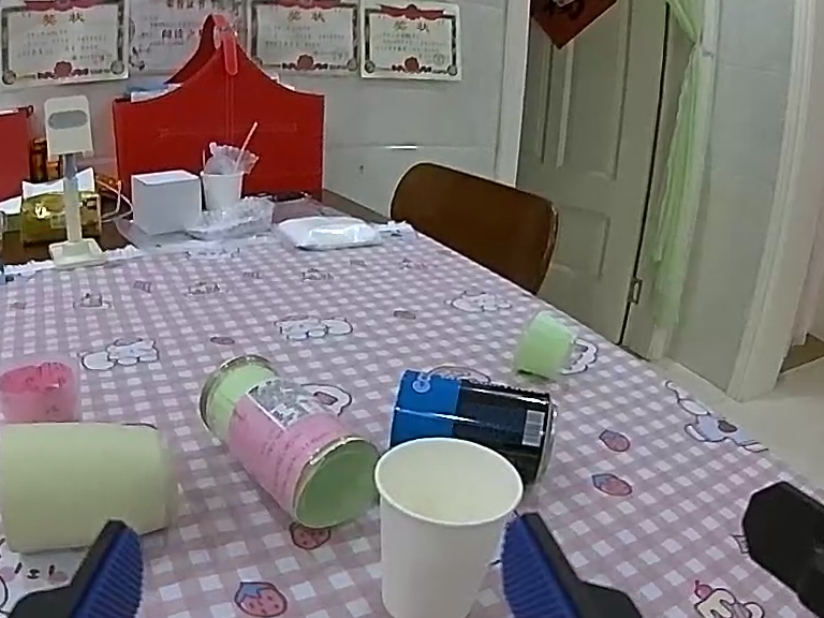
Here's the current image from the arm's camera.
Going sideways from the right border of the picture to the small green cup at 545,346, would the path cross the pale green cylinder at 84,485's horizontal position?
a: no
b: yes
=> a
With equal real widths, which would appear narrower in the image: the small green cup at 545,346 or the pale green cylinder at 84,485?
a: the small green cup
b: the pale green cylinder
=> a
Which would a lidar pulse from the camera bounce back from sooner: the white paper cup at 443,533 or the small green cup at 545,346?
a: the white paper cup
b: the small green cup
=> a
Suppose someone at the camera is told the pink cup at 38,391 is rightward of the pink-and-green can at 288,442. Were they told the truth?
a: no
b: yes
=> a
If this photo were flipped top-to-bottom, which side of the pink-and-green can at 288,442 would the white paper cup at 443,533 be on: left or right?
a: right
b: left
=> a
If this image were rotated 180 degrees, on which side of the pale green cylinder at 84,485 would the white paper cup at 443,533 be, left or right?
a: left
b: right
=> a
